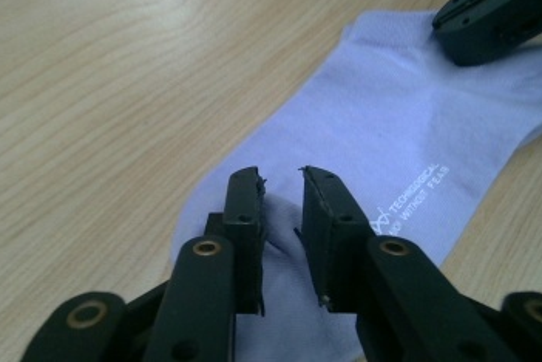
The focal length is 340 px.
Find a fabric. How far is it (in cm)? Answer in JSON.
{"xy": [409, 122], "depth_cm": 13.2}
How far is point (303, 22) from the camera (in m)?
0.17
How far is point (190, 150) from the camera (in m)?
0.14
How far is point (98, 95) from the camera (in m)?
0.15
